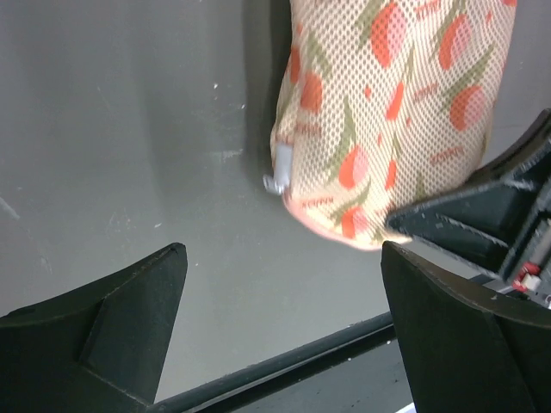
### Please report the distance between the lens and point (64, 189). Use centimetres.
roughly 18.2 cm

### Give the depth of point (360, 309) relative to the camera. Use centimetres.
roughly 32.8 cm

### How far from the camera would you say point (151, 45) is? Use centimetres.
roughly 18.0 cm

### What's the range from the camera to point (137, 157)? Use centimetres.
roughly 19.4 cm

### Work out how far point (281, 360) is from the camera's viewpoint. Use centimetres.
roughly 30.3 cm

